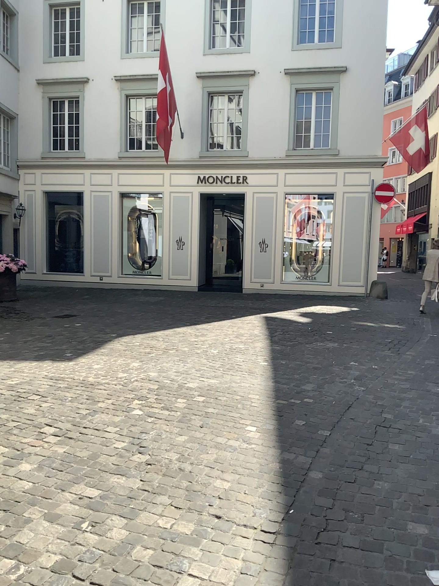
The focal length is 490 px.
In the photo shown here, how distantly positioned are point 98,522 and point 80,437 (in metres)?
1.04

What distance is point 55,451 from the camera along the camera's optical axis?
10.5 feet

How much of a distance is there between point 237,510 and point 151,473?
24.4 inches

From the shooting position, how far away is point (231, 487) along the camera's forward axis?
9.28ft

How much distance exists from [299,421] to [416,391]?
1.53 meters

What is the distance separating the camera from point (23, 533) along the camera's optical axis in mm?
2344

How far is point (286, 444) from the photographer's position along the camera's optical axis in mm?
3449

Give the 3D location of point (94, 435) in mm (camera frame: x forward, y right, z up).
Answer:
(3461, -898, -1017)

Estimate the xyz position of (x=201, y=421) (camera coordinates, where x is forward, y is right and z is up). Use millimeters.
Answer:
(3791, -149, -1008)

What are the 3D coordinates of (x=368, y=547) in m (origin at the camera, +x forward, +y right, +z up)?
(2.31, 0.70, -1.21)

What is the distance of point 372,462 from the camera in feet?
10.5

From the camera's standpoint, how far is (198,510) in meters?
2.59

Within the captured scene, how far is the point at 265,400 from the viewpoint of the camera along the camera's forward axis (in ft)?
14.2

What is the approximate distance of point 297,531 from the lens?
8.00 feet

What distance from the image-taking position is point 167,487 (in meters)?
2.80
